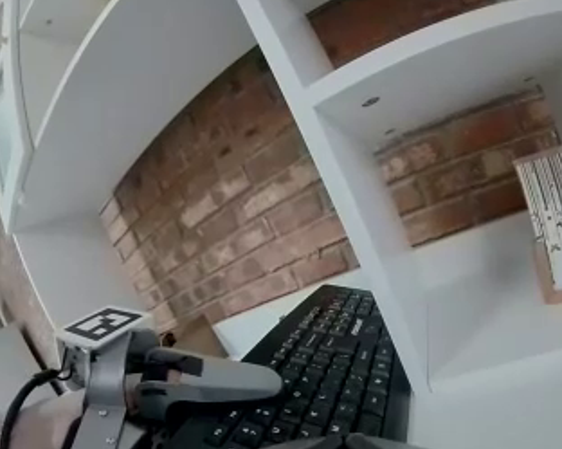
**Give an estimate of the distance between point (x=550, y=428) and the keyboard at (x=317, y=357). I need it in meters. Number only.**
0.20

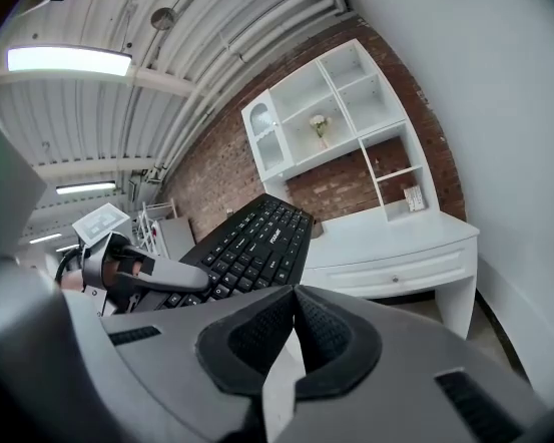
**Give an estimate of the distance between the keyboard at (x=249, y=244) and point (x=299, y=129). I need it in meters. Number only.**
1.14

